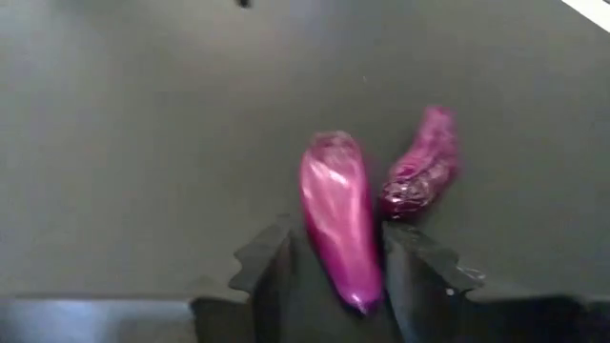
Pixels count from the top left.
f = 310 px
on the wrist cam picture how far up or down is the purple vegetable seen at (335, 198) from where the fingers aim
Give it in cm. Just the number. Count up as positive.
1.7

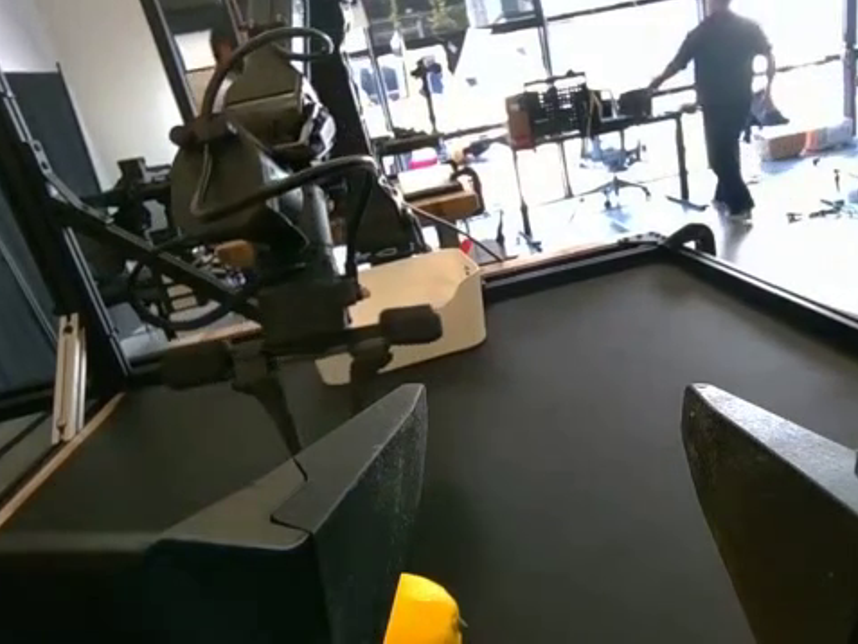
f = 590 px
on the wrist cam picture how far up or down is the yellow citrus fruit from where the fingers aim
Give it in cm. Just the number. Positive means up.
-15.2

